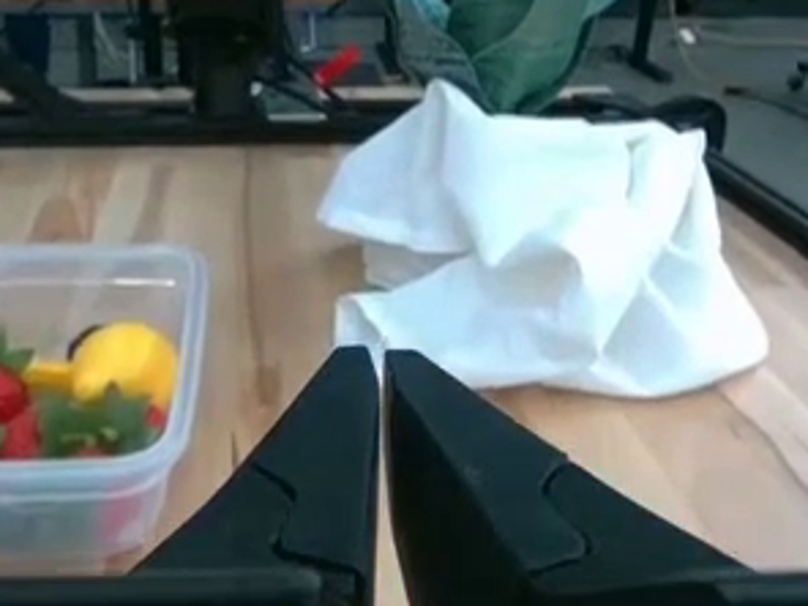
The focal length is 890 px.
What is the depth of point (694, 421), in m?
0.39
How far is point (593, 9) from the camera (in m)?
0.42
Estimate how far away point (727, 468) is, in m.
0.36
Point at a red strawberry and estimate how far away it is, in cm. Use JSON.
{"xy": [20, 429], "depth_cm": 32.9}
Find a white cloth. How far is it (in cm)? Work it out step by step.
Location: (533, 222)
Edge pixels: (320, 208), (739, 288)
Apparent span = sqrt((739 - 320)**2 + (288 - 208)**2) = 427 px
True span ~ 21.3 cm
Depth = focal length * true span / apparent span = 890 * 21.3 / 427 = 44.4 cm
